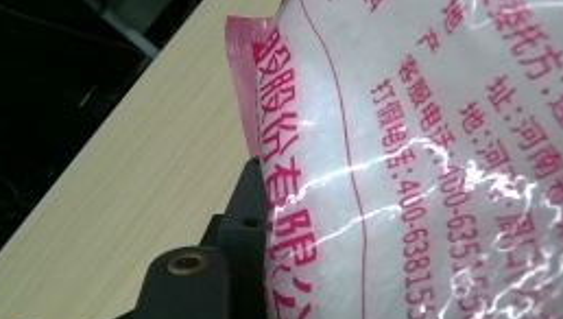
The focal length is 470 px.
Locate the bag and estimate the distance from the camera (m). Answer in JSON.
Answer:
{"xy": [546, 180], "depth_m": 0.060}

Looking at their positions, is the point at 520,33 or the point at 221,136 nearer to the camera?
the point at 520,33

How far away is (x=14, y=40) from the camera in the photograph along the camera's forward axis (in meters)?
1.226

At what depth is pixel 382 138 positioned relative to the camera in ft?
0.251

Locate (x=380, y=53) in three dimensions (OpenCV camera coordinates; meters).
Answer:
(0.017, -0.018, 0.081)

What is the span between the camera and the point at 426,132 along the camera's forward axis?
0.238 ft

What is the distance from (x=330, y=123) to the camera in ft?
0.273

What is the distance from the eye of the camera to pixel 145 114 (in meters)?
0.423

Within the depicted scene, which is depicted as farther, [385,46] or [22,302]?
[22,302]

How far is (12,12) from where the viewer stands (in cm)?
115.2

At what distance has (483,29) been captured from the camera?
6.9 cm

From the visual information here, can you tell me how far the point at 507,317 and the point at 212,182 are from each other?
0.870 ft

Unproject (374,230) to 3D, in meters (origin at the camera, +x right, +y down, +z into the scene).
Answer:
(0.014, 0.011, 0.071)

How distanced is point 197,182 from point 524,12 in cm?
27.4

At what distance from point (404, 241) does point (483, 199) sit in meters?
0.013

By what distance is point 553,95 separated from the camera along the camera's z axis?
61 mm

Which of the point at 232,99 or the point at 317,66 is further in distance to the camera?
the point at 232,99
